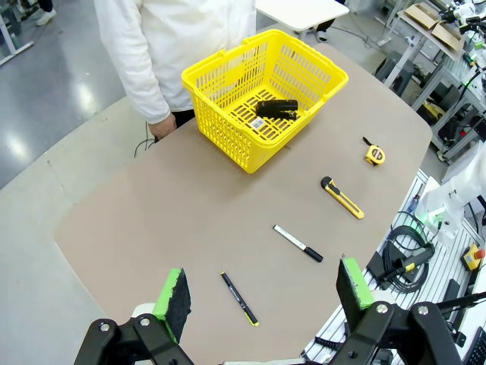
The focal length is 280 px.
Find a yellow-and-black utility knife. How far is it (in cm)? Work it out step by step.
Location: (342, 197)
Endpoints: (322, 178), (360, 218)
Apparent size = sqrt((360 - 322)^2 + (218 - 178)^2) = 55 px
Real size: about 14.4 cm
Distance from the camera = focal length * real size / apparent size = 280 * 14.4 / 55 = 73.3 cm
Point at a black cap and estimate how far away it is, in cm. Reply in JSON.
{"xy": [313, 254], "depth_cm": 60.3}
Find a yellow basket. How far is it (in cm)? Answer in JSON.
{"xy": [266, 96], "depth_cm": 79.9}
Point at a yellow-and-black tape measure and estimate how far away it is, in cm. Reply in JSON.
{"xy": [374, 154], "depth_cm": 75.4}
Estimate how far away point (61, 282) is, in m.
1.188
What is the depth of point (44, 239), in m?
1.267
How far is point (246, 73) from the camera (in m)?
0.709
